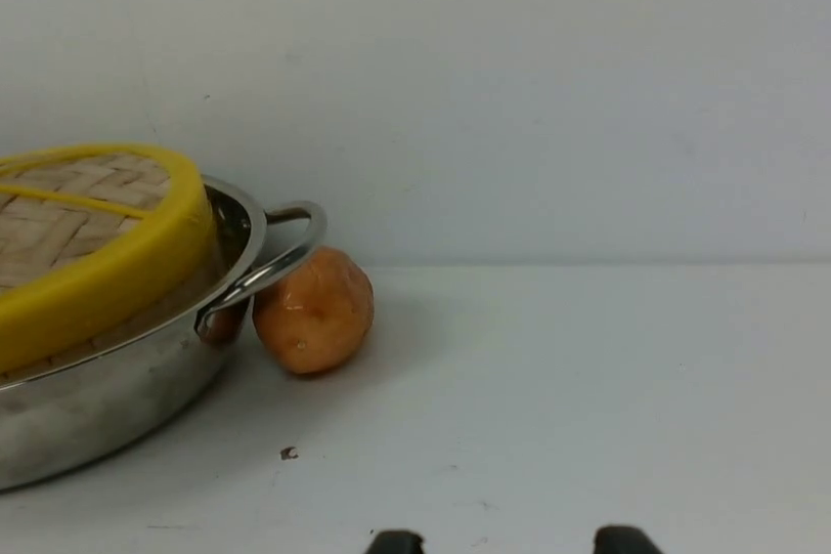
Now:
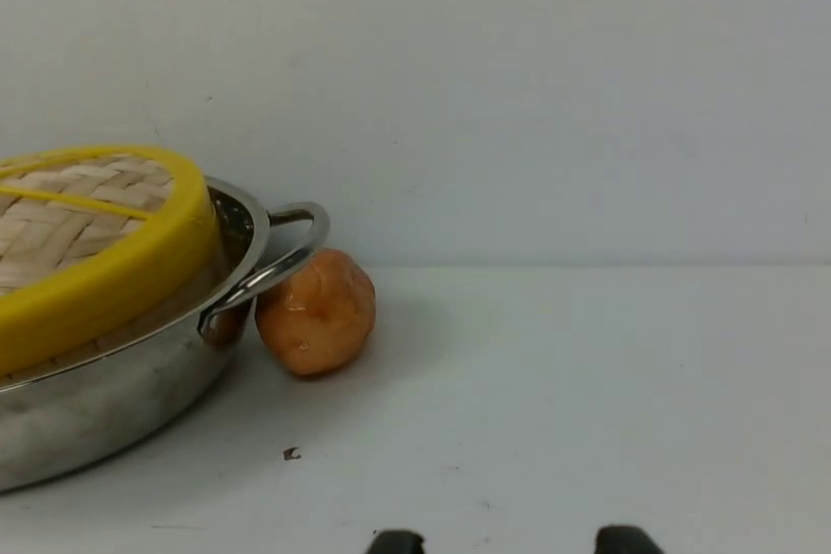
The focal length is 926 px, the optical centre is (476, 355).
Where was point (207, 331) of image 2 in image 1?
[203, 330]
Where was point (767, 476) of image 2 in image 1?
[765, 475]
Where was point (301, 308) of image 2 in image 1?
[298, 307]
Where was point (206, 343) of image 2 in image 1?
[202, 342]
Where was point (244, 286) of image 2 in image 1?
[240, 284]
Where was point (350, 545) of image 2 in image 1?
[347, 545]
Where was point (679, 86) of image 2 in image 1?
[677, 84]
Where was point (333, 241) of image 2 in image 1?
[330, 239]
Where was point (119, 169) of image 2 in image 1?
[116, 167]
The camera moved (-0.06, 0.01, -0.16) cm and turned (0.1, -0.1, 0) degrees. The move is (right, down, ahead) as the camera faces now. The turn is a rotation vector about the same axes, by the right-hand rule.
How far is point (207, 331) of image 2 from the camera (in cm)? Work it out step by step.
In image 1: (203, 330)
Lens distortion: small
Corrected for the turn = (203, 330) rotated by (-0.1, 0.1, 0) degrees = (205, 332)
Parallax in x = 205 - 207 = -2 px, too small to triangulate
Depth ≈ 41.0 cm
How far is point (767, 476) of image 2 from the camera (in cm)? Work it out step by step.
In image 1: (765, 475)
Lens distortion: small
Corrected for the turn = (765, 475) rotated by (-0.1, 0.1, 0) degrees = (767, 477)
Parallax in y = 477 - 476 = 1 px, too small to triangulate
Depth ≈ 37.3 cm
